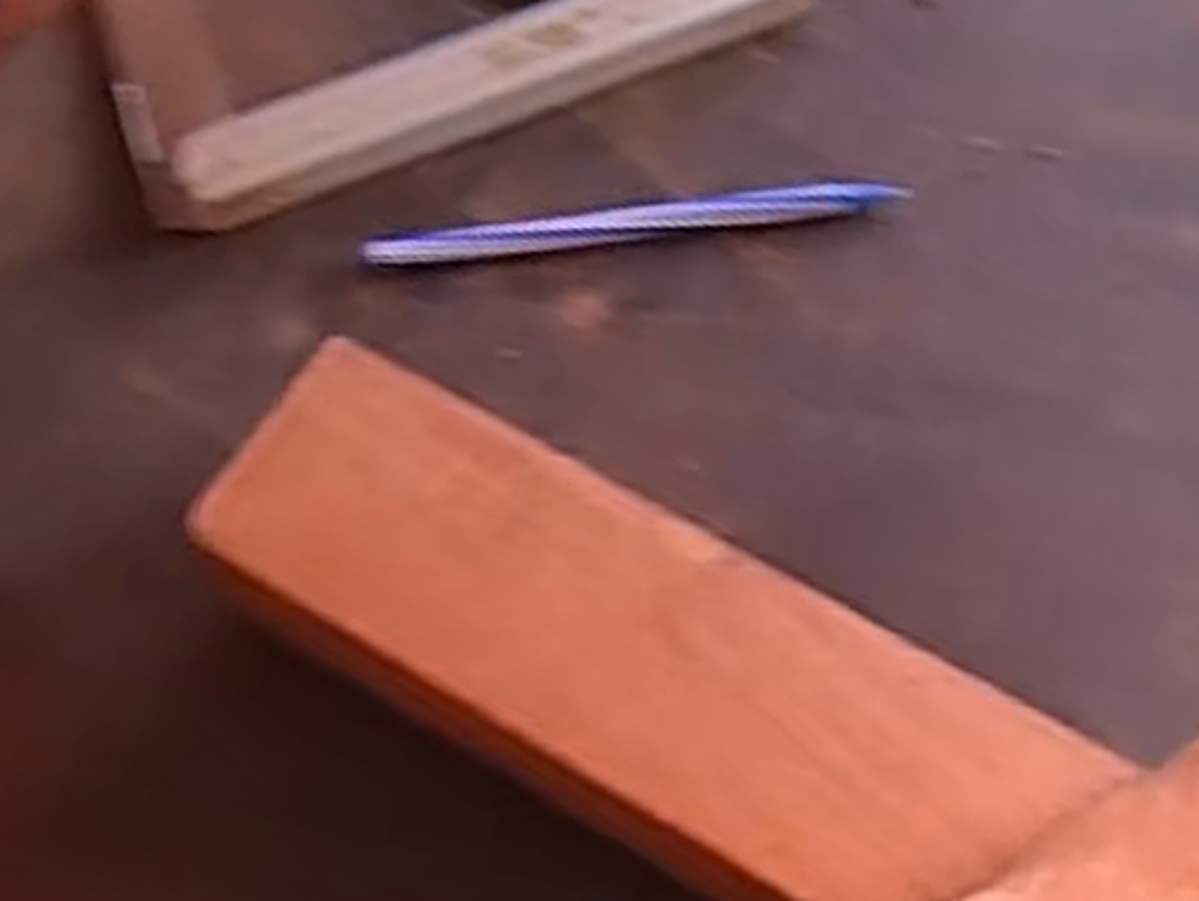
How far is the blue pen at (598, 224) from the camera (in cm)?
49.6
